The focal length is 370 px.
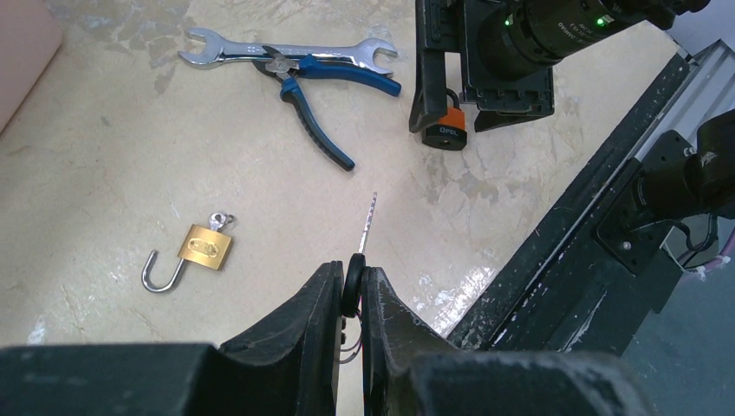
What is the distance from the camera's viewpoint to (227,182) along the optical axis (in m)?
0.351

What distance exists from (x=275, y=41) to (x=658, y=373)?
538 millimetres

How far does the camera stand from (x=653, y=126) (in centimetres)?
47.9

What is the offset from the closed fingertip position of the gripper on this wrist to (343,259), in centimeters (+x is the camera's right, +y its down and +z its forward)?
(-2.0, 2.2, 20.8)

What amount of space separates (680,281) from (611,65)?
0.286 meters

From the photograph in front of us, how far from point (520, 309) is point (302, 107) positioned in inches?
11.74

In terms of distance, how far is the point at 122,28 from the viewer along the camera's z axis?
36.6 cm

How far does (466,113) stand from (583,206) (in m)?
0.173

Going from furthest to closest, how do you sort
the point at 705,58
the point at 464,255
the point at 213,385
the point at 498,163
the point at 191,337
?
1. the point at 705,58
2. the point at 498,163
3. the point at 464,255
4. the point at 191,337
5. the point at 213,385

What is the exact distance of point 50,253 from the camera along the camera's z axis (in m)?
0.307

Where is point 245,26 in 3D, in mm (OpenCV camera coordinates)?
(-136, -197, 395)

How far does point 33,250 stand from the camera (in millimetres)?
305

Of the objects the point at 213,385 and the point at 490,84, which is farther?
the point at 490,84

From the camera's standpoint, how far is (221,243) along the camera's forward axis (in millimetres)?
326

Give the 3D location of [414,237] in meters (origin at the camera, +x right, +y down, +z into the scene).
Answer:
(0.042, 0.026, 0.377)

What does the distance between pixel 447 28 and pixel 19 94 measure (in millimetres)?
368

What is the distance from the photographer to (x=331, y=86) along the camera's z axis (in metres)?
0.398

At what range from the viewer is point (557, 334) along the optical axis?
0.376 meters

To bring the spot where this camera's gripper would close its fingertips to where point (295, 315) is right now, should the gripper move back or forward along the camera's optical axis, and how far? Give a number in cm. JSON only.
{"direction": "back", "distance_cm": 5.8}

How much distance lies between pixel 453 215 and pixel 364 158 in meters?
0.111

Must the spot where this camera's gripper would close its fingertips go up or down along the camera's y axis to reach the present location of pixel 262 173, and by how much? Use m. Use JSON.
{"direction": "up", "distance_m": 0.060}

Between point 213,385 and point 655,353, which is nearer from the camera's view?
point 213,385

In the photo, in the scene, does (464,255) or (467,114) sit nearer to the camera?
(464,255)

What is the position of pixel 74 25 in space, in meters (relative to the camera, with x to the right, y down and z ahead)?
(-0.289, -0.180, 0.357)

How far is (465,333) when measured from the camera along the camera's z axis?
364mm

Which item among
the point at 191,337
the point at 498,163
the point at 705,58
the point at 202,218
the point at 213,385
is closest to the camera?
the point at 213,385

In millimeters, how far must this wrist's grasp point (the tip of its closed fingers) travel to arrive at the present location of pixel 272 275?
212
